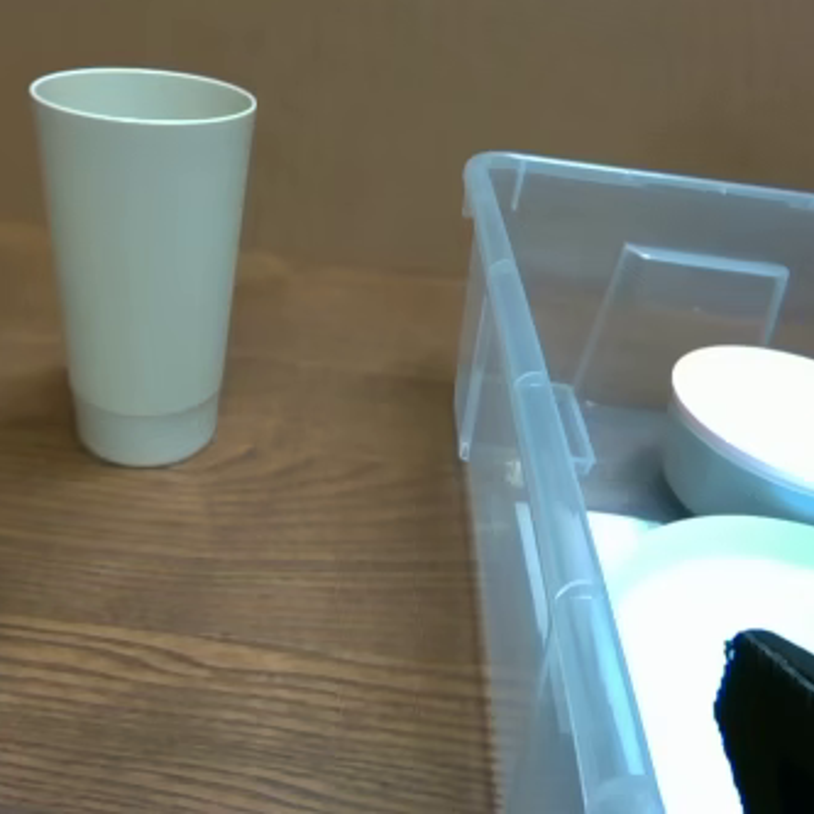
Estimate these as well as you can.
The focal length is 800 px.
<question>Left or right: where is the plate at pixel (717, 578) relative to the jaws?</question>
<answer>right</answer>
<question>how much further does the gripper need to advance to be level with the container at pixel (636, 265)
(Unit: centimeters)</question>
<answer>33.9 centimeters</answer>
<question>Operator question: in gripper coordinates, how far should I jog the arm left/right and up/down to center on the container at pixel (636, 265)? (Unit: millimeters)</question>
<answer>right by 161 millimeters, down by 62 millimeters</answer>
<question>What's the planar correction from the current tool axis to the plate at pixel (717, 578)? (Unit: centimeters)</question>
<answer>right by 15.4 centimeters, down by 14.1 centimeters</answer>
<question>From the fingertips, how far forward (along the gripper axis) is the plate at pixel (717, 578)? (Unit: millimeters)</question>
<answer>180 millimeters</answer>
